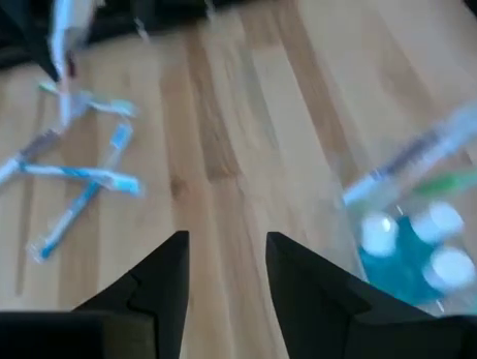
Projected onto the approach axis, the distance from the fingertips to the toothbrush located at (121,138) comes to 33.3 cm.
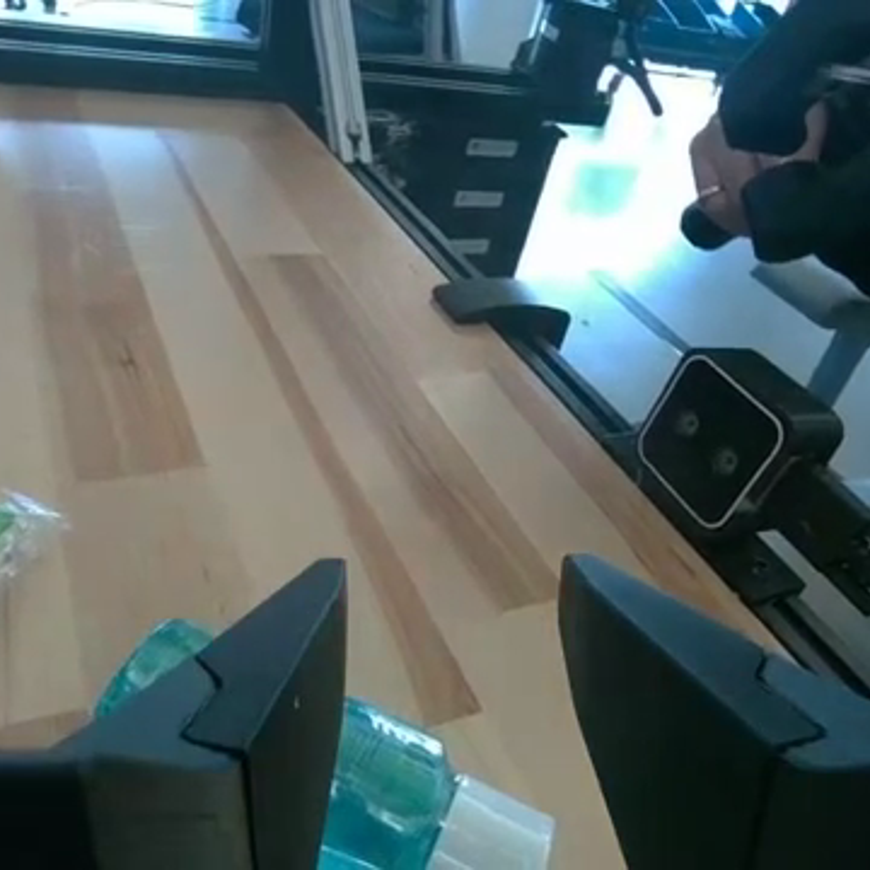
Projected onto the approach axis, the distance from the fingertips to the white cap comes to 1.5 cm.
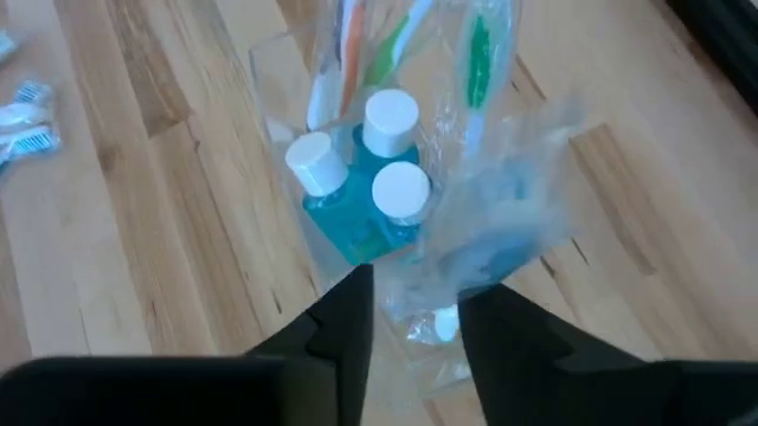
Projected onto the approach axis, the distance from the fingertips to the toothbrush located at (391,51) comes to 7.1 cm.
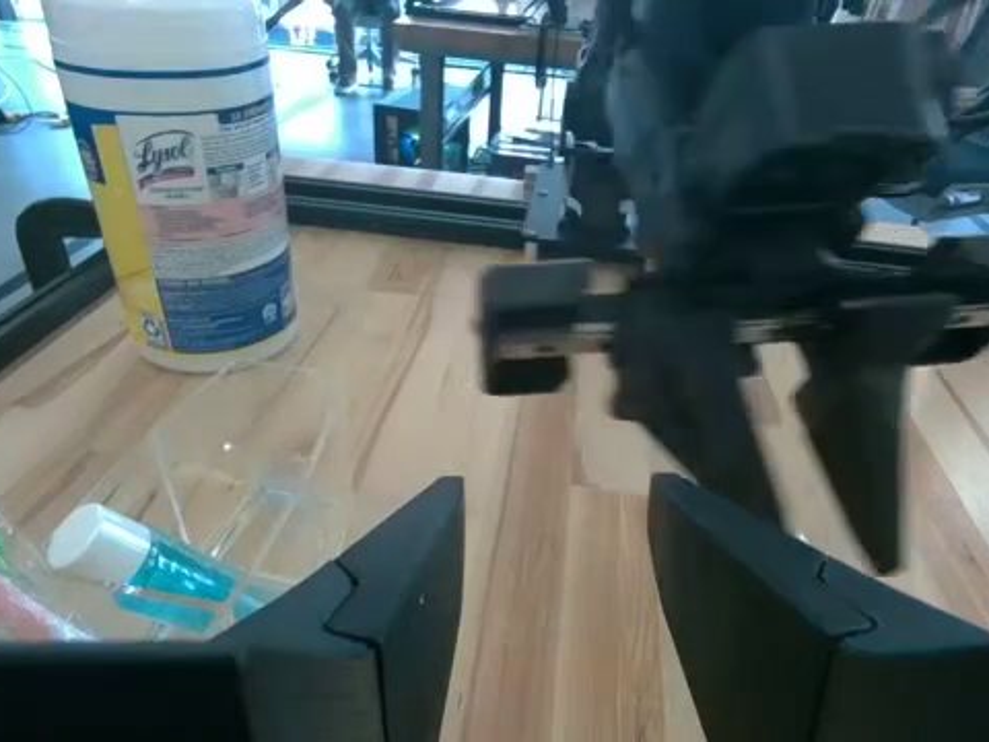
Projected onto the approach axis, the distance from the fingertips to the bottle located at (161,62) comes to 26.2 cm.
